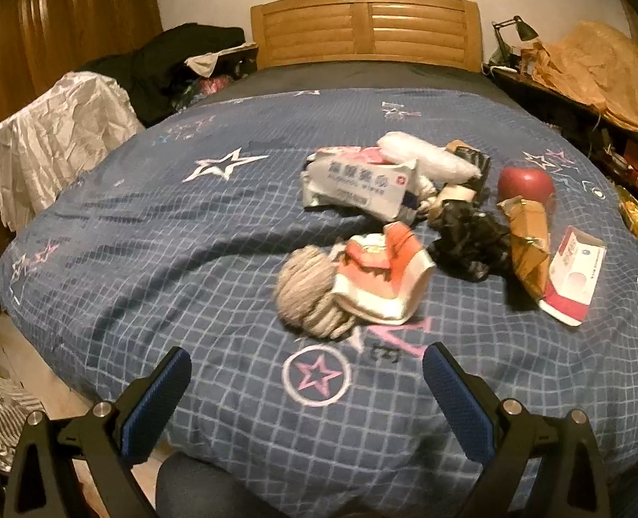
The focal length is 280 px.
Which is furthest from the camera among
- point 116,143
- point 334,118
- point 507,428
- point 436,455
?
point 116,143

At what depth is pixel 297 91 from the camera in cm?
87.6

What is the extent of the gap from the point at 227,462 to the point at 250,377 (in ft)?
0.214

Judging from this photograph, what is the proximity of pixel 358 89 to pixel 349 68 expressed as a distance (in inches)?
23.70

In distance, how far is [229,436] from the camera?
0.480ft

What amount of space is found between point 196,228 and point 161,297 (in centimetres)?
11.3

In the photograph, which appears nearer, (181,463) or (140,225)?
(181,463)

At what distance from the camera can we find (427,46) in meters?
1.276

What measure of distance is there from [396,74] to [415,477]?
55.53 inches

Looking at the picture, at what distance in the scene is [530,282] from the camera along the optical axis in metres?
0.166

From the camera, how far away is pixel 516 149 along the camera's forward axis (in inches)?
16.25

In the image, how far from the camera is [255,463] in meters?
0.141

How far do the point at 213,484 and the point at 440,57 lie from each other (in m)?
2.022

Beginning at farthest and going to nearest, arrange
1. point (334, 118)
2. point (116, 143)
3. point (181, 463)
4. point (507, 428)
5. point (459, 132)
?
point (116, 143) > point (334, 118) > point (459, 132) > point (181, 463) > point (507, 428)

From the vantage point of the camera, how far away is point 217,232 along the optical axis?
0.288 m

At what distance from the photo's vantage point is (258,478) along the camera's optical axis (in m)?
0.141

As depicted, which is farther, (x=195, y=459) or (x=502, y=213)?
(x=502, y=213)

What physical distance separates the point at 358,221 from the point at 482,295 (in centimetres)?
13.2

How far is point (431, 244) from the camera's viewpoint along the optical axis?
245mm

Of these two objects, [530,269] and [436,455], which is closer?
[436,455]

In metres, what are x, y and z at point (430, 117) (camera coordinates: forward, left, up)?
(0.559, -0.263, 0.332)

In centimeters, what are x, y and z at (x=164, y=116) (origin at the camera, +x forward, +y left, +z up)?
(127.6, 86.8, 83.2)

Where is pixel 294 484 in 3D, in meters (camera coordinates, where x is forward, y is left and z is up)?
(0.137, 0.014, -0.145)
